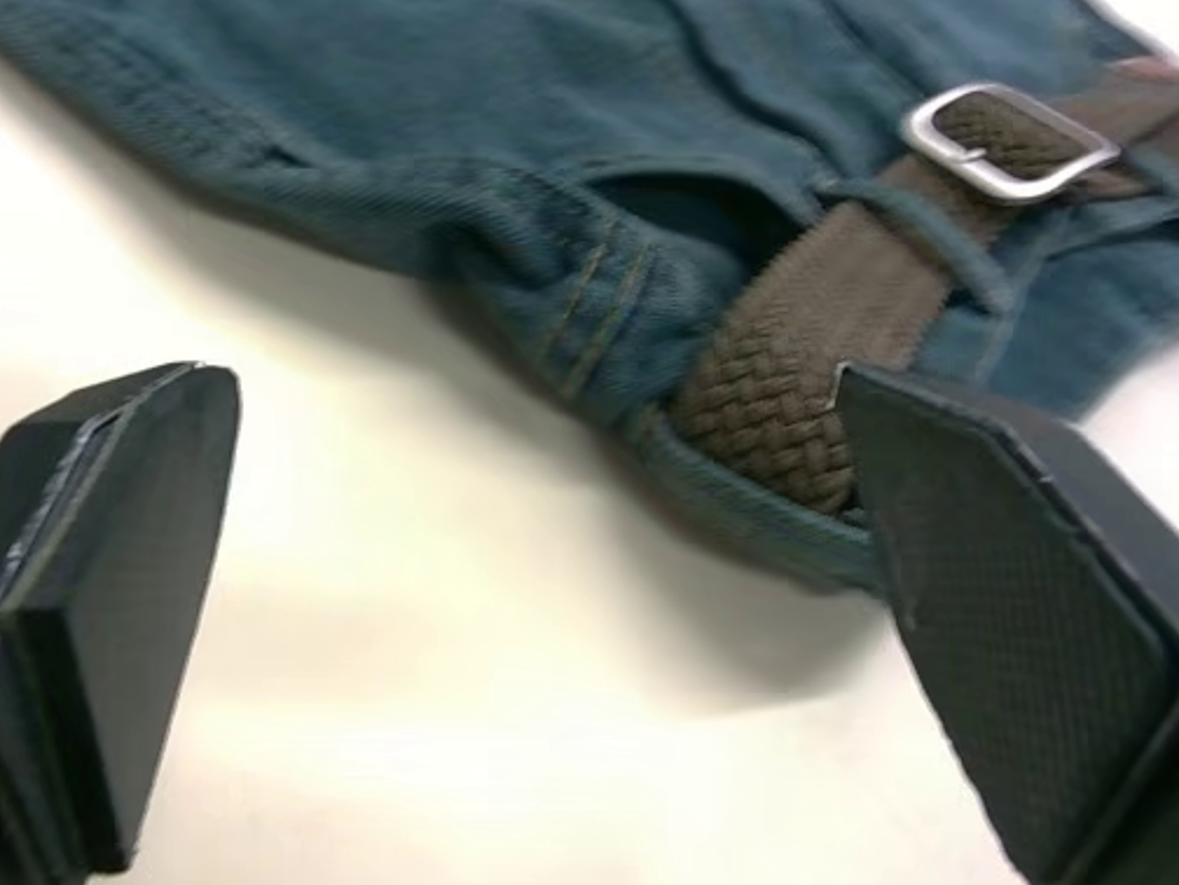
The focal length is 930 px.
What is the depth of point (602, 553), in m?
0.160
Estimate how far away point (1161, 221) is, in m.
0.257
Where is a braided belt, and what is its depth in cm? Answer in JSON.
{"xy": [855, 291], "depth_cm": 17.3}
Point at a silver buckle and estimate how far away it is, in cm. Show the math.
Position in the image: (964, 162)
Edge pixels: (927, 101), (1073, 181)
Apparent size = √((1073 − 927)² + (181 − 101)²) = 166 px
Real size ≈ 4.1 cm
Distance from the camera = focal length × real size ÷ apparent size = 930 × 4.1 ÷ 166 = 23.0 cm
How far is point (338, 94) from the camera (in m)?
0.199
